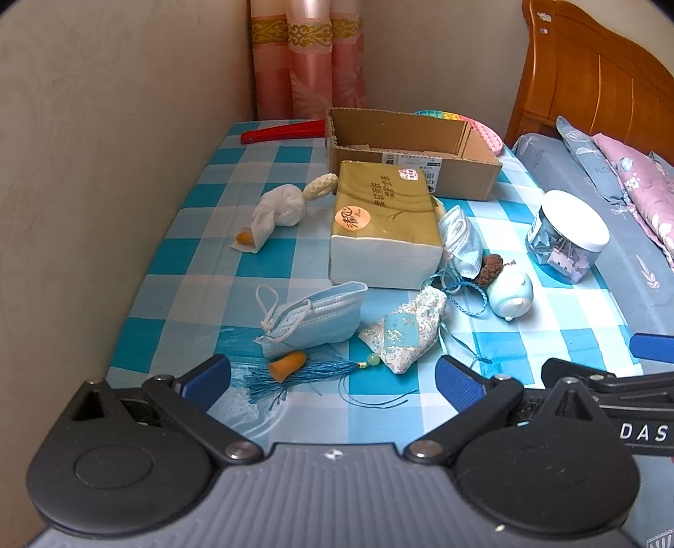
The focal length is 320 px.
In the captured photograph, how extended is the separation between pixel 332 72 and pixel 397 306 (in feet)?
1.99

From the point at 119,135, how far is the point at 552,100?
132.2 cm

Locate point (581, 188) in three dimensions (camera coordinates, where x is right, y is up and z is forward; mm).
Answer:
(754, 288, 699)

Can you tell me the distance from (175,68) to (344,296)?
13.90 inches

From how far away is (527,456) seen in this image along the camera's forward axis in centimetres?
5.0

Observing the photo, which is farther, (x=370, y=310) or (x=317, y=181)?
(x=317, y=181)

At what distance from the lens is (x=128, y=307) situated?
10.58 inches

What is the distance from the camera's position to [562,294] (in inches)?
11.55

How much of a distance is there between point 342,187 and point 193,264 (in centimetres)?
17.3

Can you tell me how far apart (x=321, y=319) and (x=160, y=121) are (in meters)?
0.30

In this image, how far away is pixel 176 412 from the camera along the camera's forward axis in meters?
0.07

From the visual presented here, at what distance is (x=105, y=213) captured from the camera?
0.735 ft

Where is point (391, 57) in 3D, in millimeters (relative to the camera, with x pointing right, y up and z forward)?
(222, 858, 950)

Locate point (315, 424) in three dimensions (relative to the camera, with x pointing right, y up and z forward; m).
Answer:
(-0.012, -0.102, 0.210)

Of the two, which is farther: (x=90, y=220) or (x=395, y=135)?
(x=395, y=135)

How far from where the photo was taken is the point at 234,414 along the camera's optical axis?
211mm

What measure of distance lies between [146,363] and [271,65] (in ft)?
2.14

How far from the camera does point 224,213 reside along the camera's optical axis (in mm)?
363

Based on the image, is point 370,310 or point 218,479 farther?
point 370,310

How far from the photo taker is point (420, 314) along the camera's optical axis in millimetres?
248

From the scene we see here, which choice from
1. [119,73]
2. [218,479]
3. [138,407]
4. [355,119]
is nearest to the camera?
[218,479]

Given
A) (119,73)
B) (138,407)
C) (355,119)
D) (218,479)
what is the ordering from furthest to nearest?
1. (355,119)
2. (119,73)
3. (138,407)
4. (218,479)

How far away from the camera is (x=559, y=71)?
73.9cm
